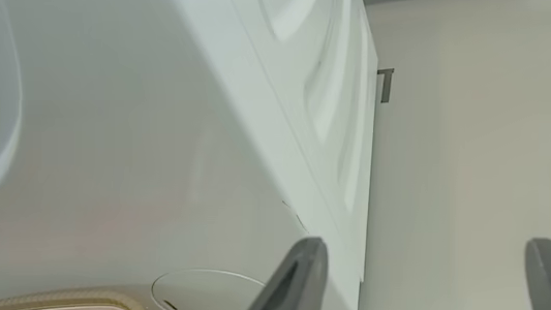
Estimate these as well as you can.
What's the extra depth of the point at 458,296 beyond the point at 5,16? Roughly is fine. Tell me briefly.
It's 168 mm farther away.
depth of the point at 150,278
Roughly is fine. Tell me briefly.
About 432 mm from the camera.
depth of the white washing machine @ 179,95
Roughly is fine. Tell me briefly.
Maybe 307 mm.
